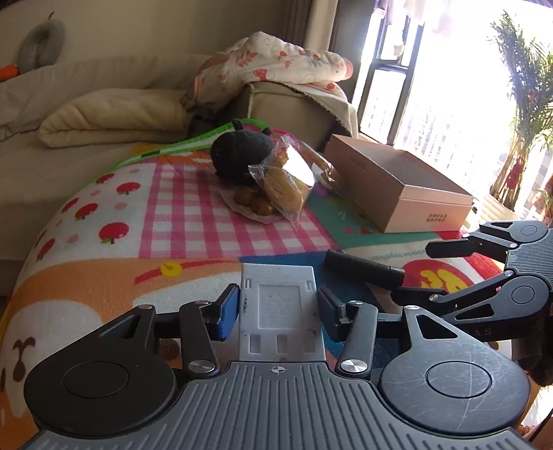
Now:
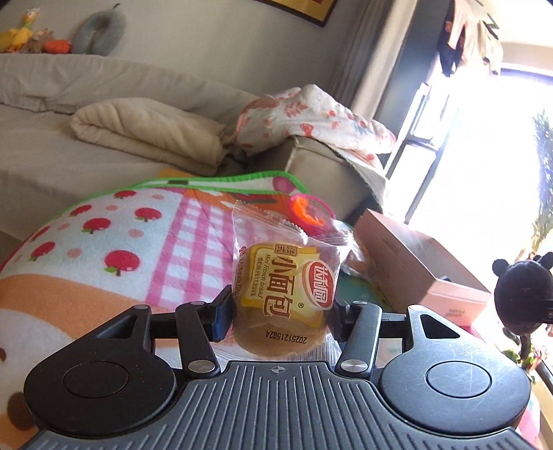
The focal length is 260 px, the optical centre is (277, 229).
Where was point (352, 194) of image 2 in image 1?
[317, 123]
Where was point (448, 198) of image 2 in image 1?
[427, 115]
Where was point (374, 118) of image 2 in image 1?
[329, 49]
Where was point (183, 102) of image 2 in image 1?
[140, 82]
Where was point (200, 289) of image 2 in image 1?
[184, 235]
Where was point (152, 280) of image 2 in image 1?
[142, 238]
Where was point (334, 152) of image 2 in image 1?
[291, 89]
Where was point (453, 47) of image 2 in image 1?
out of view
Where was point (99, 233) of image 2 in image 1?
[90, 216]
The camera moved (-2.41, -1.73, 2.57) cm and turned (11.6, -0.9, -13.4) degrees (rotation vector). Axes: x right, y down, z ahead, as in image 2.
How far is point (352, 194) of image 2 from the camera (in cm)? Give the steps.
Match in image 1: (317, 123)
Lens distortion: too large to triangulate
Depth ≈ 52.5 cm
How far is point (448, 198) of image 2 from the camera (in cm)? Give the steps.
Match in image 1: (427, 115)
Lens distortion: too large to triangulate
Depth ≈ 227.9 cm
